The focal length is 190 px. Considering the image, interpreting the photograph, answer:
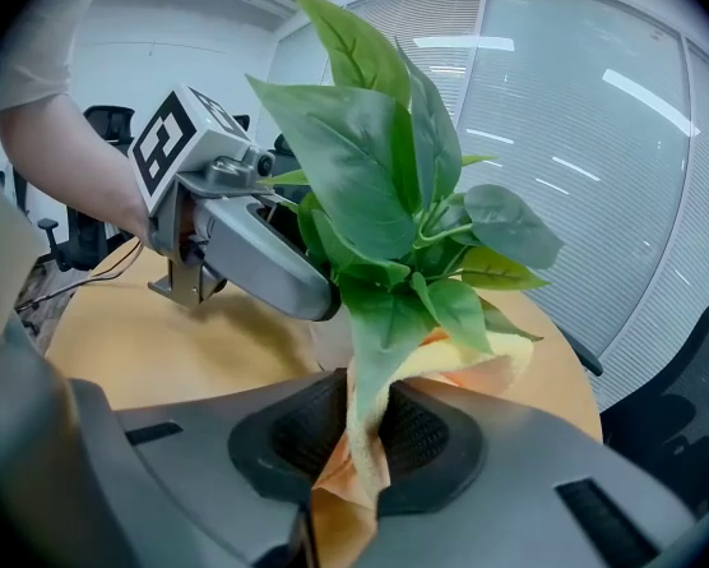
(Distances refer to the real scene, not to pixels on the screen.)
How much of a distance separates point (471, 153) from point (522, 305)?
0.697 meters

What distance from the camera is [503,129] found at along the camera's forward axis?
55.2 cm

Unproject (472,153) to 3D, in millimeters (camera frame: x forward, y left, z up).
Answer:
(672, -527, 577)

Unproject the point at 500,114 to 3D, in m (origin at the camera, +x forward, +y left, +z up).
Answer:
(0.531, -0.633, 0.729)

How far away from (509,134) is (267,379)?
1.098 m

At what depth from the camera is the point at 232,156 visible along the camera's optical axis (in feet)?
0.395

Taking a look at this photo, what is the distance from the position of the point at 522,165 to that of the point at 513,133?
0.148m

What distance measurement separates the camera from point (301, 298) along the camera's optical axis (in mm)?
105

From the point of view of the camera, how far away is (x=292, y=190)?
3.807 ft

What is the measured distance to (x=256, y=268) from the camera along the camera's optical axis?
0.107m

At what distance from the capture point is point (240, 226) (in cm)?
10.4

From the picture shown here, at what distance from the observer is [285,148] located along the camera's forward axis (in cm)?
109.1

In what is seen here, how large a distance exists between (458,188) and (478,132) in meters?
0.281

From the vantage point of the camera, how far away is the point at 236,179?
122 mm
